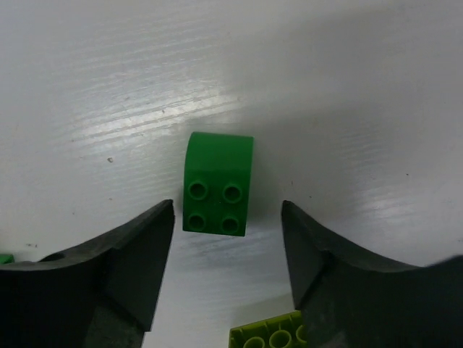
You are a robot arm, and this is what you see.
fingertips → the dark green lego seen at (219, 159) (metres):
0.029
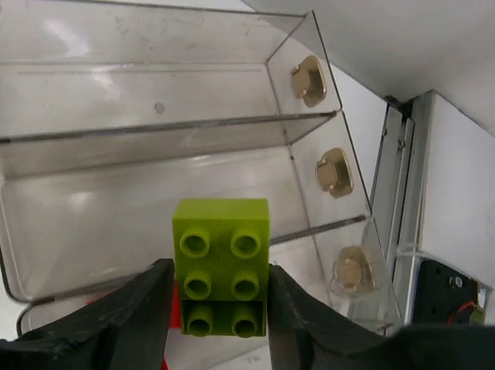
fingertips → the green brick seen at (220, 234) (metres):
0.034
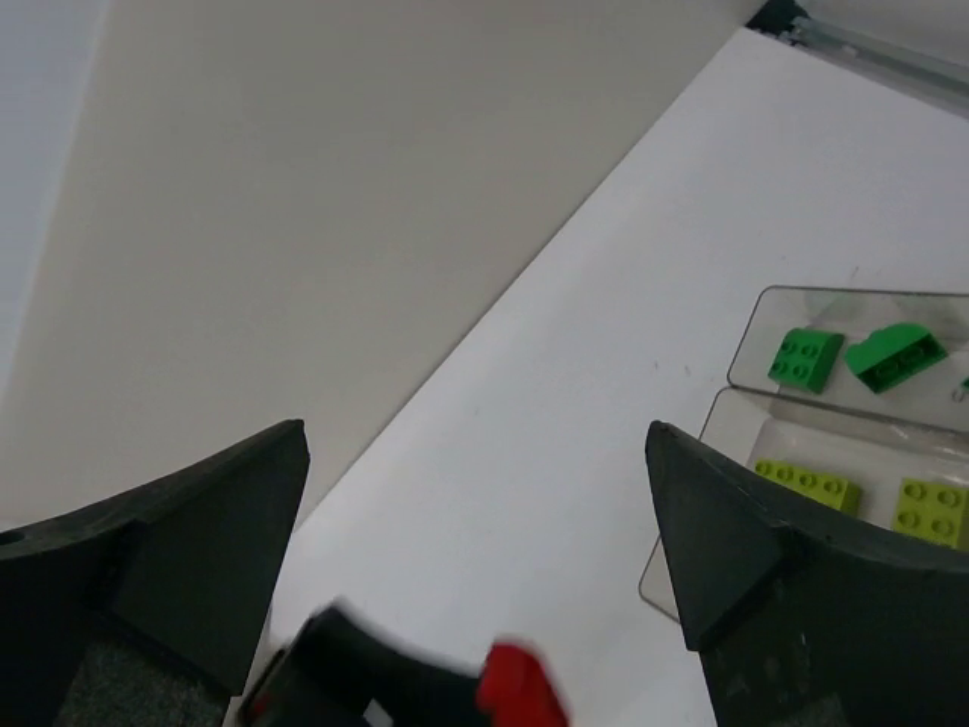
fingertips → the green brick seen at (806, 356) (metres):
0.349
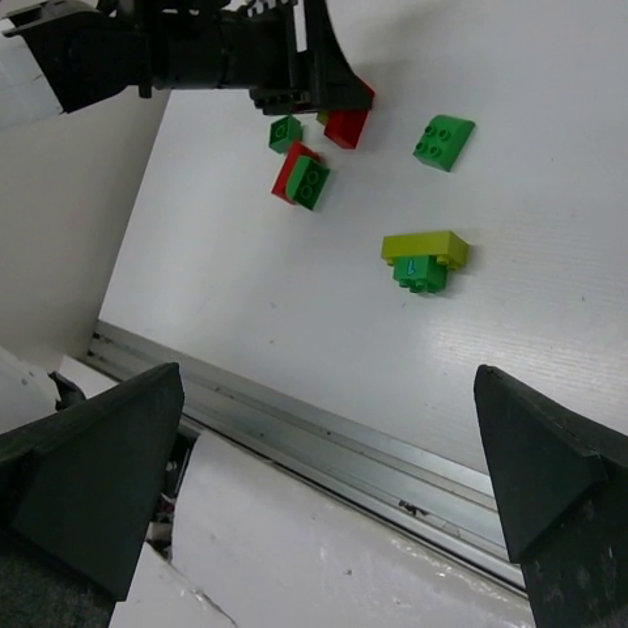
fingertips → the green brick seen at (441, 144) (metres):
0.339
